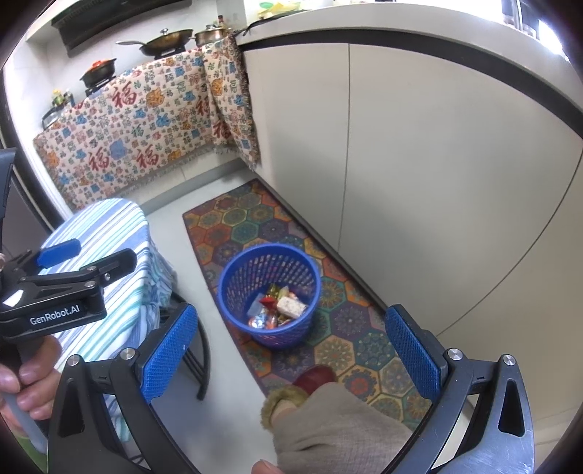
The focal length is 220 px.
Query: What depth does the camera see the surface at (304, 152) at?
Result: I'd say 61.7 cm.
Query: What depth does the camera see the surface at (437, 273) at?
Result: I'd say 37.1 cm.
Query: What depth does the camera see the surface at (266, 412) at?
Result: I'd say 44.6 cm.
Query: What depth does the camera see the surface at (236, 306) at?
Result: I'd say 60.3 cm.
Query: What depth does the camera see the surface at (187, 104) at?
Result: I'd say 84.6 cm.
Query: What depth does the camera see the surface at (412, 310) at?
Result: I'd say 48.8 cm.
